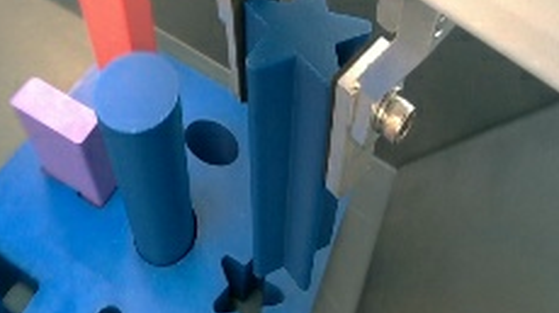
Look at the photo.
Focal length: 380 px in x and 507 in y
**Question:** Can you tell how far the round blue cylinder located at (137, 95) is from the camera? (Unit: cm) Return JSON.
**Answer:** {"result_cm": 17.8}

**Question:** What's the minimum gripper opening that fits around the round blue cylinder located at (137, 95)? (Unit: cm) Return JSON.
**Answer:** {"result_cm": 3.4}

